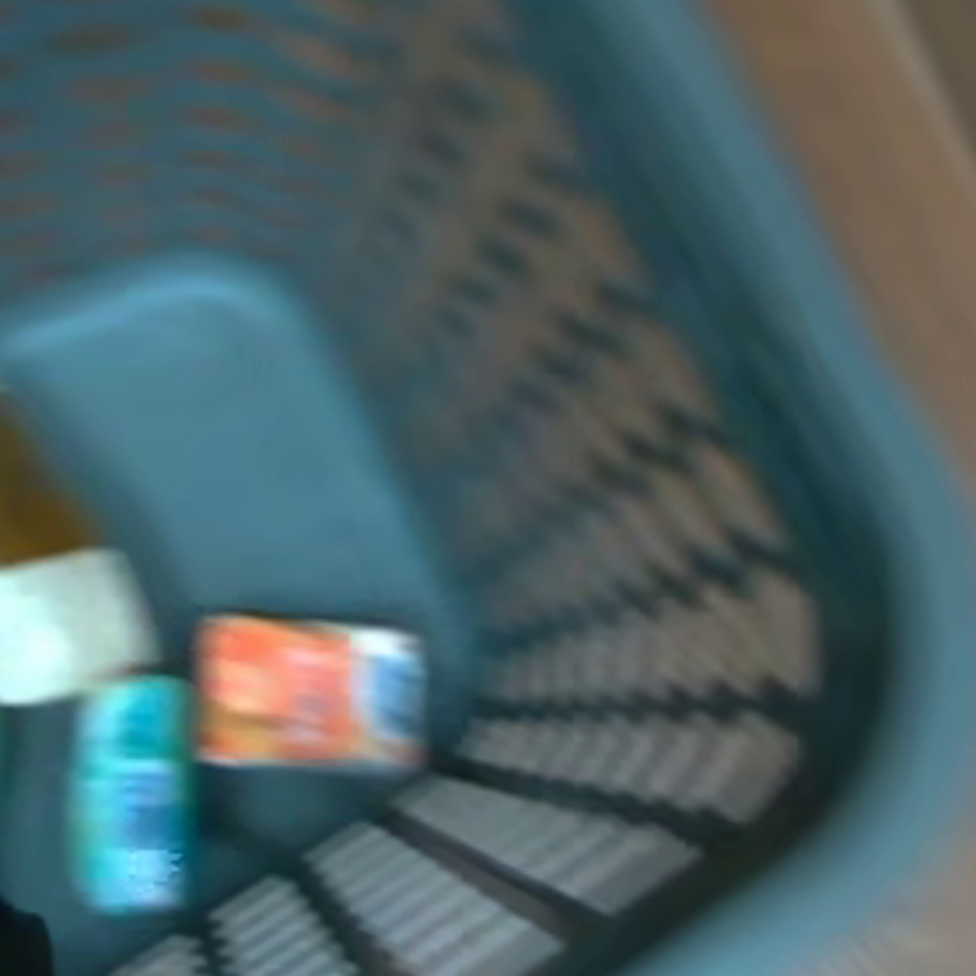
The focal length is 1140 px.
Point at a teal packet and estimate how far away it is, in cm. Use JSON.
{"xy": [134, 771], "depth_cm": 36.4}
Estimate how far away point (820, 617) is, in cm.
25.5
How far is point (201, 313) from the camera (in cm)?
44.4
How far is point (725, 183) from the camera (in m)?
0.236
